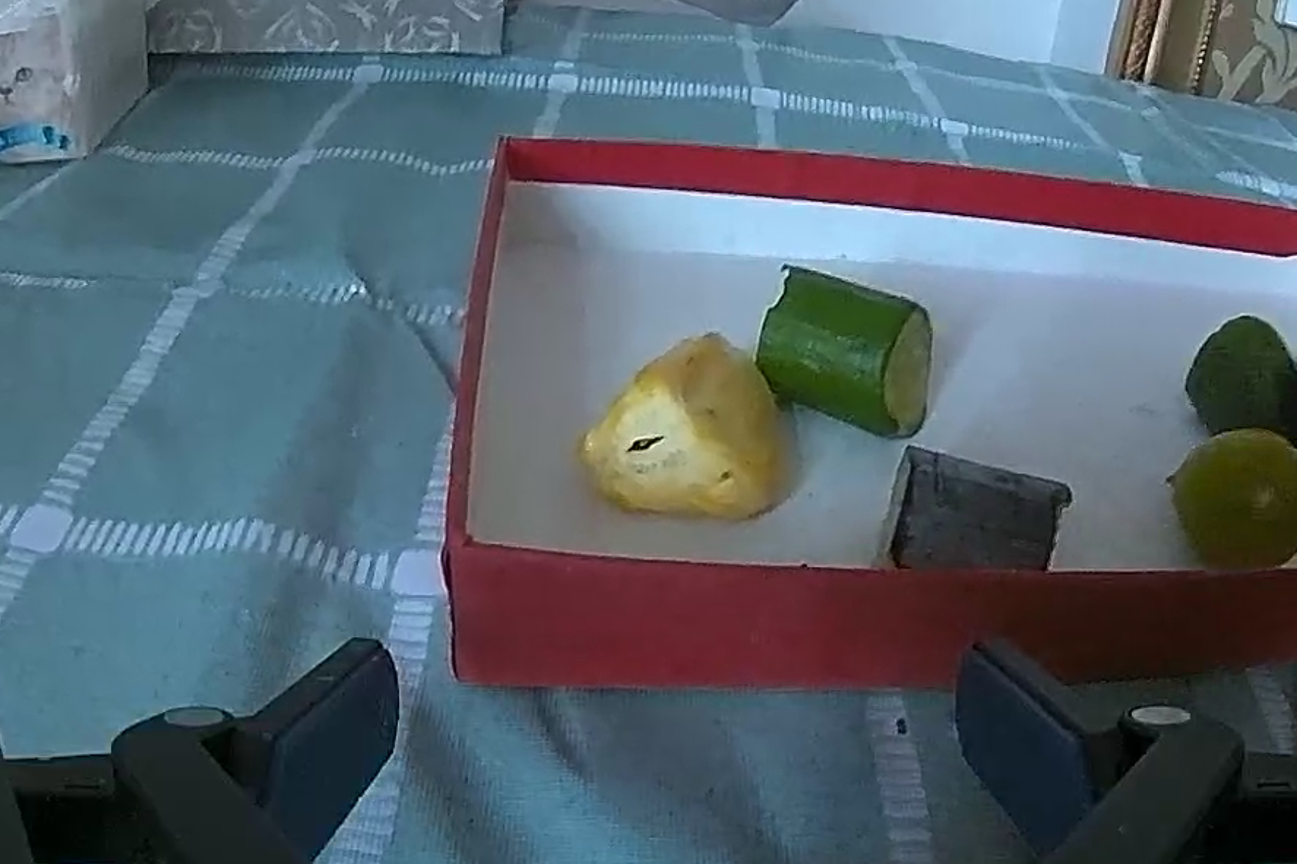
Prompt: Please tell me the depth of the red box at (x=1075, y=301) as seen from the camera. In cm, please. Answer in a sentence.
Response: The red box at (x=1075, y=301) is at a depth of 34.4cm.

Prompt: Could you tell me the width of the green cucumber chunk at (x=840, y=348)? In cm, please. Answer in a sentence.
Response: To fit around the green cucumber chunk at (x=840, y=348), the fingers should spread 4.3cm.

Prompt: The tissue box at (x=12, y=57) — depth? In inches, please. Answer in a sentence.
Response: Looking through the camera, the tissue box at (x=12, y=57) is about 13.1in away.

